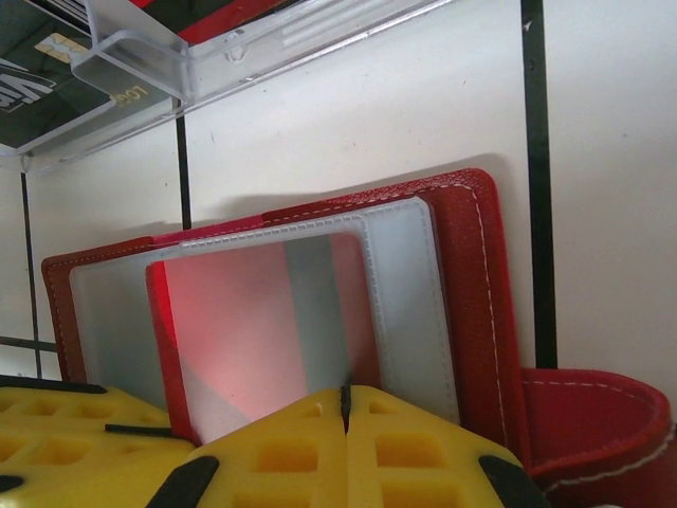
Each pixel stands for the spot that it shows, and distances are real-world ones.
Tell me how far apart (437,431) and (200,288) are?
0.206ft

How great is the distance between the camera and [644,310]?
74mm

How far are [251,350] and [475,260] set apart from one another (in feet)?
0.18

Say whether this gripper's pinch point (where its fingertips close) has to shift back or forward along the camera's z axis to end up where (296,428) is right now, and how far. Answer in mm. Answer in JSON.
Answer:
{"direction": "back", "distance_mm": 21}

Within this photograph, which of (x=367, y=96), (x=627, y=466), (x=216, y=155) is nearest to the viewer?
(x=627, y=466)

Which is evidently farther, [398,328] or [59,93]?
[59,93]

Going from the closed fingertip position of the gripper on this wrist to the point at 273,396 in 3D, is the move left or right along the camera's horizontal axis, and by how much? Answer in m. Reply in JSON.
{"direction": "left", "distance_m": 0.018}

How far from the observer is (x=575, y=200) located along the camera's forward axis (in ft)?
0.26

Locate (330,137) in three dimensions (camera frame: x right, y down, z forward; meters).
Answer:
(-0.002, -0.030, 0.103)

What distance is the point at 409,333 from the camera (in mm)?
88

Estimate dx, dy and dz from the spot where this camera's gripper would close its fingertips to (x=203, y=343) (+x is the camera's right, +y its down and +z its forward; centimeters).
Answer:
(-3.5, -1.3, 1.0)

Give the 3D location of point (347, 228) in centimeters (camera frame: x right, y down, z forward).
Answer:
(0.2, -0.7, 9.3)

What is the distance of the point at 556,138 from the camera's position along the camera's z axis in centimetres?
7.9

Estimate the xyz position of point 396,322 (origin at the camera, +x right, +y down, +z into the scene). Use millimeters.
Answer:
(12, 14, 89)

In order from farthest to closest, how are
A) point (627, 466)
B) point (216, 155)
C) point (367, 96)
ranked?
point (216, 155)
point (367, 96)
point (627, 466)

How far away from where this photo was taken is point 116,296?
131mm

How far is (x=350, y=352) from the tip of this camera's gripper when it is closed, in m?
0.01

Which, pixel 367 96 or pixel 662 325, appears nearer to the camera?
pixel 662 325

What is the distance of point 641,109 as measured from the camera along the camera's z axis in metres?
0.07

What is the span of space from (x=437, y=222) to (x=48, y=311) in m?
0.17

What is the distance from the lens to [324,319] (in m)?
0.10

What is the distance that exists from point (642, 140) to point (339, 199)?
60 millimetres

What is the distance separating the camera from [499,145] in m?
0.09

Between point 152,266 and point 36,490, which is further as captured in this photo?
point 152,266

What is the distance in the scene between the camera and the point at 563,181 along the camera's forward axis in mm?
79

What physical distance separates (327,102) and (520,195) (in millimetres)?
51
